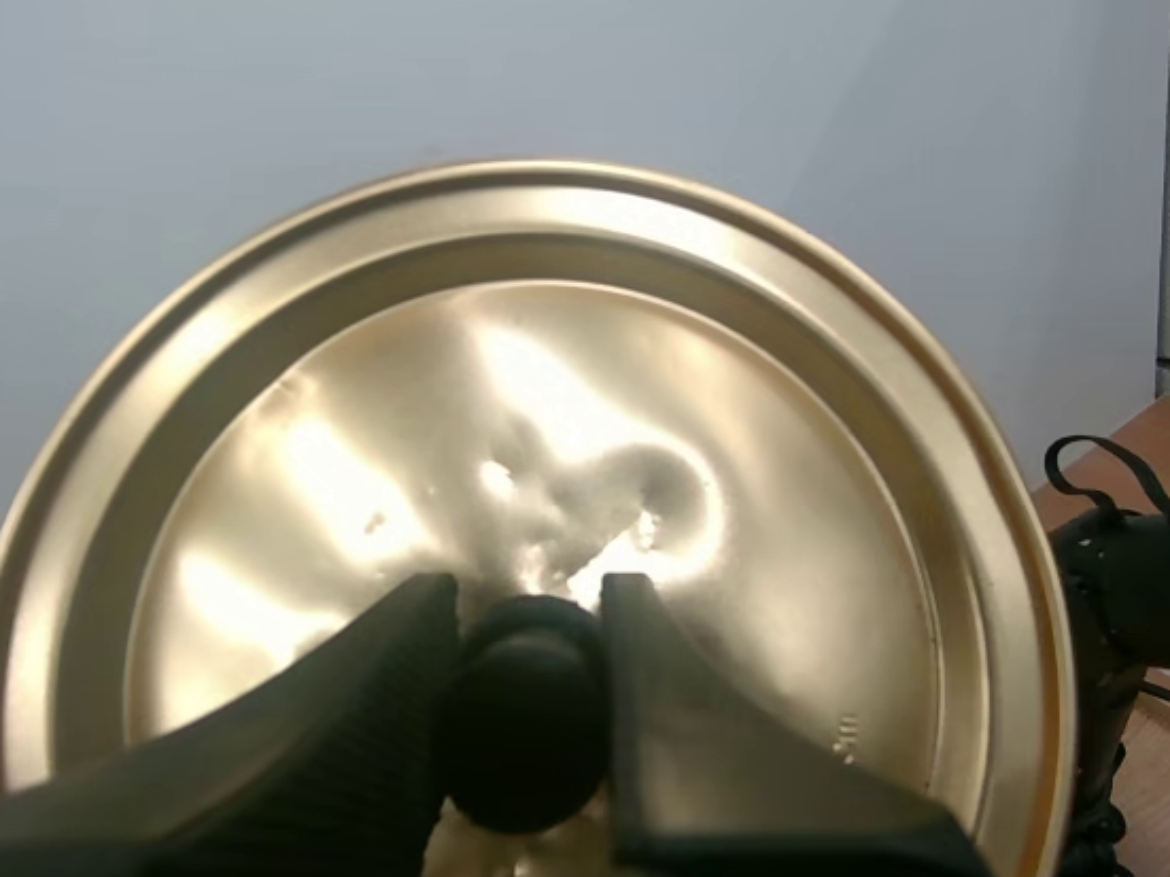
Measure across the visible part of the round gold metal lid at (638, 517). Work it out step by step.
Real size ~ 16.3 cm
Edge pixels: (42, 455), (1049, 561)
Size in pixels = sqrt((1049 - 42)**2 + (561 - 455)**2) = 1013 px
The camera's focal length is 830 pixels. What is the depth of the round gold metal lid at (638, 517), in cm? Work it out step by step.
Depth = focal length * real size / size in pixels = 830 * 16.3 / 1013 = 13.4 cm
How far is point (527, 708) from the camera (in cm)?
11.1
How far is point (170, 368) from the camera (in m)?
0.14
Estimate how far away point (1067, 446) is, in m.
0.73
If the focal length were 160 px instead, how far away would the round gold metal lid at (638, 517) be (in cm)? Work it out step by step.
Depth = focal length * real size / size in pixels = 160 * 16.3 / 1013 = 2.6 cm
